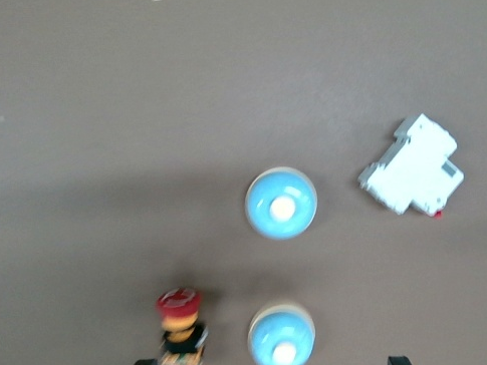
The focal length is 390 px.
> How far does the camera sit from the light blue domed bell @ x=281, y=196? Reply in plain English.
Maybe 324 mm.
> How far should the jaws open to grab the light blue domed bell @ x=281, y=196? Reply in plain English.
About 62 mm.
